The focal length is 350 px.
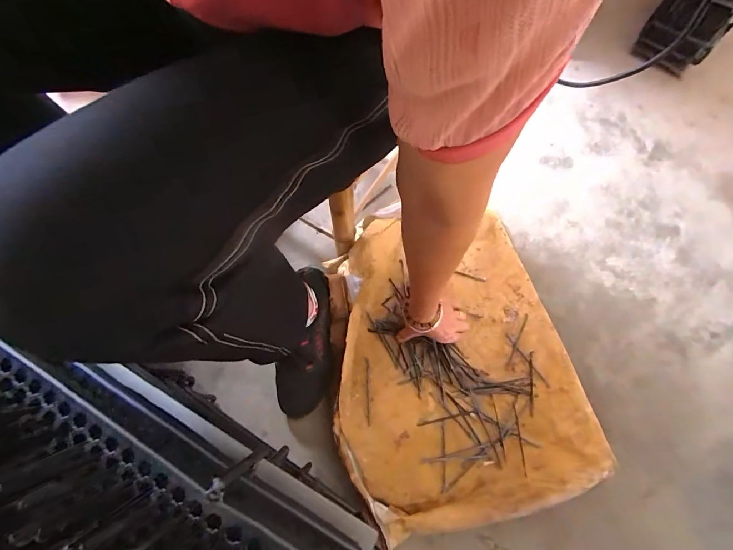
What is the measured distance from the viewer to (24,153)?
0.18m

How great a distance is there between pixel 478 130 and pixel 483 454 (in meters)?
0.55

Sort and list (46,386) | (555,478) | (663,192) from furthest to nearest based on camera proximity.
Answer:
(663,192)
(555,478)
(46,386)

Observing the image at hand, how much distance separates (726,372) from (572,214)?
0.40 m

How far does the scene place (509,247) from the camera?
0.68 meters

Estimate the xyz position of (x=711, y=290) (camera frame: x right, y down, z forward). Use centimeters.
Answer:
(69.5, 3.1, 69.6)

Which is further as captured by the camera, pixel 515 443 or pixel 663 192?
pixel 663 192

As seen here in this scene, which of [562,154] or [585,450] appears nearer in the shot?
[585,450]

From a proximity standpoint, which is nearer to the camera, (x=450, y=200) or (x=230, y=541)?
(x=230, y=541)

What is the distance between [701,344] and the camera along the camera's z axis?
66.8 cm

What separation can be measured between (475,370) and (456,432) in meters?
0.11

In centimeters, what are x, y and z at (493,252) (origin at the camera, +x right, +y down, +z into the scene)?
(25.0, -4.4, 67.7)

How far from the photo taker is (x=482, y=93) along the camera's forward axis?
0.16m

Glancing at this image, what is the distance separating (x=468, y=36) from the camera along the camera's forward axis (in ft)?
0.45

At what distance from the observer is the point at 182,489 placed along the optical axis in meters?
0.18

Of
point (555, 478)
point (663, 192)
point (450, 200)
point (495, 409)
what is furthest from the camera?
point (663, 192)

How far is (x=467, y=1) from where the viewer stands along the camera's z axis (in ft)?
0.42

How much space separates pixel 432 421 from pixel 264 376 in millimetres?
308

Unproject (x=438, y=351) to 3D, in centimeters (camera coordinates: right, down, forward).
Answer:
(12.5, 13.3, 60.2)

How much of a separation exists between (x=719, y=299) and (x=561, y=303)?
0.33 metres

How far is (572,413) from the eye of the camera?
57.2cm

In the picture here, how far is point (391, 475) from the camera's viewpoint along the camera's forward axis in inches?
21.15

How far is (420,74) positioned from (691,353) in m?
0.78
